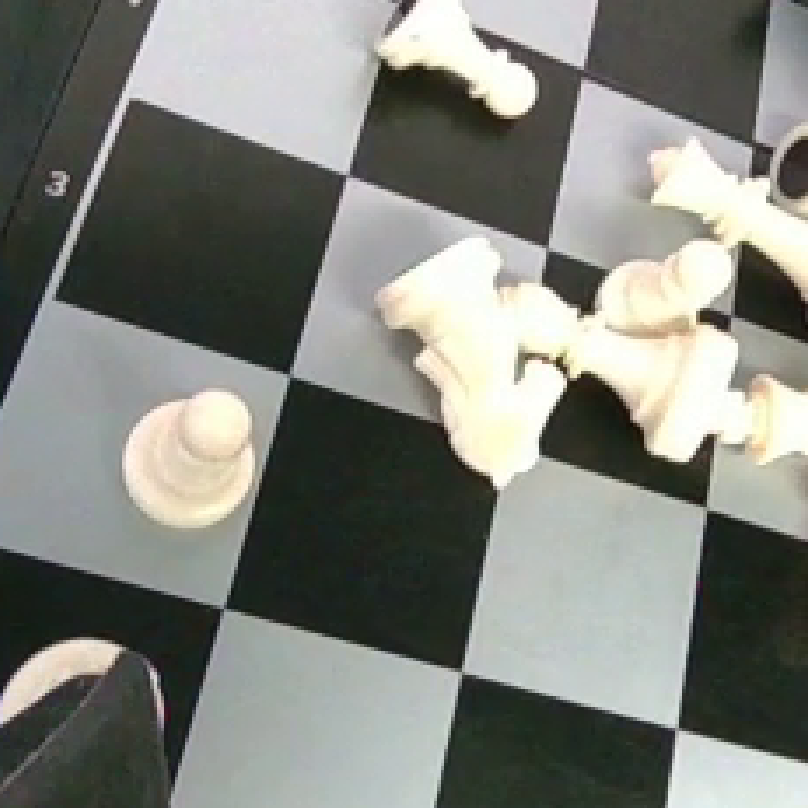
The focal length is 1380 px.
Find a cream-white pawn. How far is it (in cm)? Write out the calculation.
Pixel: (428, 29)
Opposite edges: (396, 10), (530, 71)
Size in pixels = √((530 - 396)² + (71 - 10)²) = 147 px
Actual size ≈ 2.2 cm
Distance = focal length × actual size / size in pixels = 1380 × 2.2 / 147 = 20.7 cm
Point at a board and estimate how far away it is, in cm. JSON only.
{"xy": [547, 781], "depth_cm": 17.5}
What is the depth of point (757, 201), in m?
0.21
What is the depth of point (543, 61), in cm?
21.7
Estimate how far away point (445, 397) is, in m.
0.18
